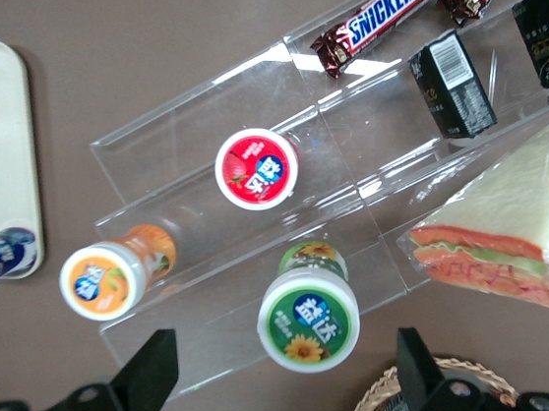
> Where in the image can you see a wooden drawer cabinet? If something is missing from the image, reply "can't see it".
can't see it
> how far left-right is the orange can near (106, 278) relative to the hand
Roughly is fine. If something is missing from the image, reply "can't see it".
left 14 cm
